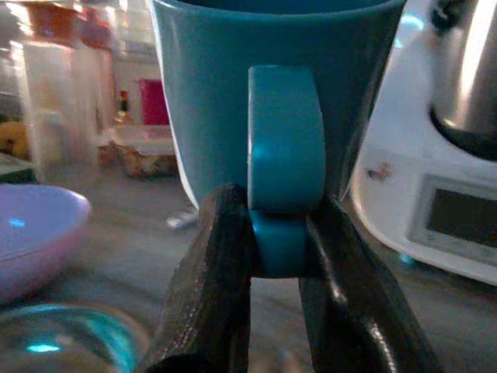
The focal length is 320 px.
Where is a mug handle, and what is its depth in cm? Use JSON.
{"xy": [287, 159], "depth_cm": 6.5}
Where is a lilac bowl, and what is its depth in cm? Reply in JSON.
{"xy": [43, 217], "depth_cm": 30.8}
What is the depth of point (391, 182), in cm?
35.7
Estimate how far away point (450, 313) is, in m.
0.297
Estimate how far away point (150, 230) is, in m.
0.401
